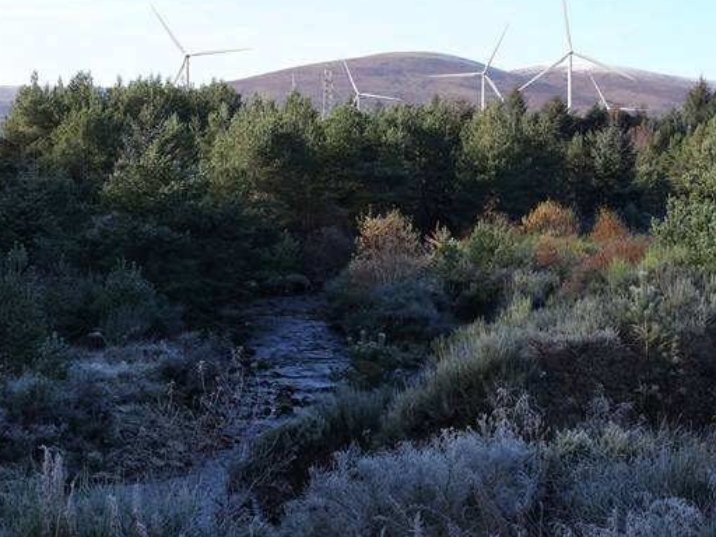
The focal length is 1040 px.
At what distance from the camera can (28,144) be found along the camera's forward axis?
3574 centimetres

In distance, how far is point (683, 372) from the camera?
11800 mm

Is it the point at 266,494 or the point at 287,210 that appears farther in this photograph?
the point at 287,210

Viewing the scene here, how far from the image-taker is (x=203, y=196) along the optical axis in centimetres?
2511

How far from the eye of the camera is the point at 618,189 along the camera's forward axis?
4535 cm

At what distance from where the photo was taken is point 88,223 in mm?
23981

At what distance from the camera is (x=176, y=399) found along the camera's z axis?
1547 cm

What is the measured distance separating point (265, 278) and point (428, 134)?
43.4 feet

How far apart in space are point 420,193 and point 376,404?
89.3 feet

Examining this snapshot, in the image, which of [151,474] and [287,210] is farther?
[287,210]

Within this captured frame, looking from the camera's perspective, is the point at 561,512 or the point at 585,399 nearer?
the point at 561,512

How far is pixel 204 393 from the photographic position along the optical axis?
14.4 meters

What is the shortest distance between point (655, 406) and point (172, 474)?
527 centimetres

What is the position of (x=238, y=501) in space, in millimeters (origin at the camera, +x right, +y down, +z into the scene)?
(-889, 1731, 7771)

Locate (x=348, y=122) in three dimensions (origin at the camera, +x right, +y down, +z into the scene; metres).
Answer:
(-0.30, -4.91, 34.68)

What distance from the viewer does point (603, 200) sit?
149 ft

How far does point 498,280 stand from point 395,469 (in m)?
18.5

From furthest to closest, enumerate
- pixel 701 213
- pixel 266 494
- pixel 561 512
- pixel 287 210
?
1. pixel 287 210
2. pixel 701 213
3. pixel 266 494
4. pixel 561 512

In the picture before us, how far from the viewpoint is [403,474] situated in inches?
249

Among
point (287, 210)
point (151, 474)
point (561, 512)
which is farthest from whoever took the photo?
point (287, 210)

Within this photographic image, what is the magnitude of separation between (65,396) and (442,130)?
2958 cm

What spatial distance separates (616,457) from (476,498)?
5.23ft

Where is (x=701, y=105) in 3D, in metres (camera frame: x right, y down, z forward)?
(22.20, -10.54, 66.50)
